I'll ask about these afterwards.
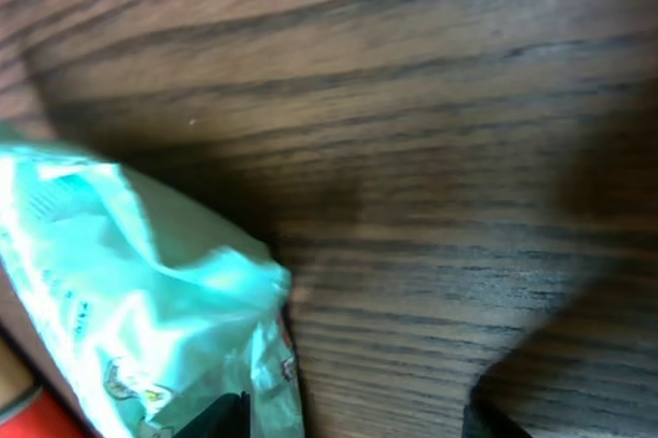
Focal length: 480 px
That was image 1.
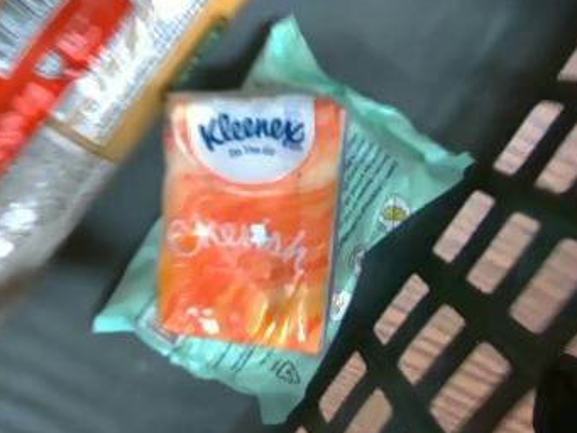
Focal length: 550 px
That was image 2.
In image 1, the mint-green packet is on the left.
